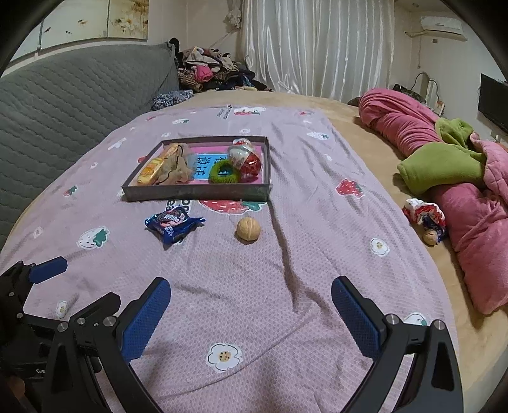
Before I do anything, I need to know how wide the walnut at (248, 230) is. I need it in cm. 3.3 cm
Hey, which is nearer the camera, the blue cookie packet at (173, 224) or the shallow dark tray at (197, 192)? the blue cookie packet
